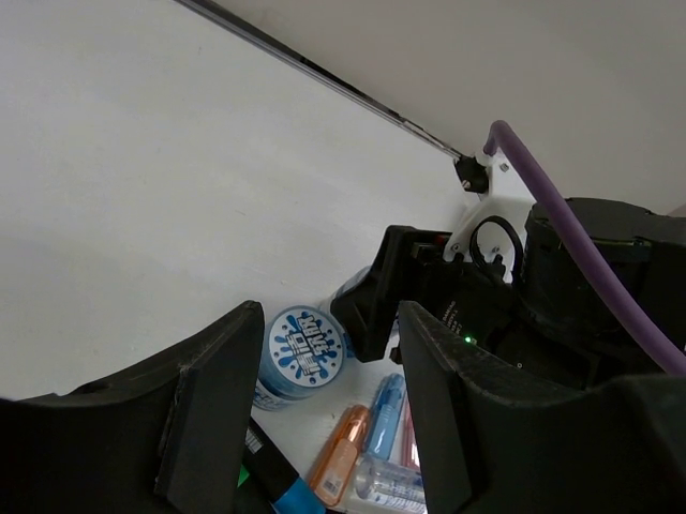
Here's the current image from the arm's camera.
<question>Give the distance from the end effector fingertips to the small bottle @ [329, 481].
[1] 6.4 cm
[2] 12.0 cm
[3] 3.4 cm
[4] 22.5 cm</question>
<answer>[4]</answer>
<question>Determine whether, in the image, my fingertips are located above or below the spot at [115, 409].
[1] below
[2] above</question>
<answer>[2]</answer>
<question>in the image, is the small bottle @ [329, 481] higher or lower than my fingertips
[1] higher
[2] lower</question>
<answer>[2]</answer>
